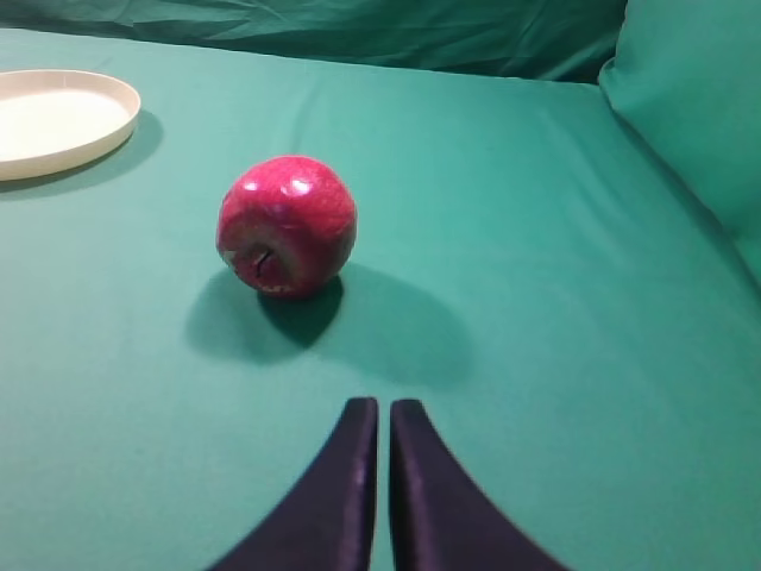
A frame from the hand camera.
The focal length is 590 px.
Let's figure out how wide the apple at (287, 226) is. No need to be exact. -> 3 inches
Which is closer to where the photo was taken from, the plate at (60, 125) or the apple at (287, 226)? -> the apple
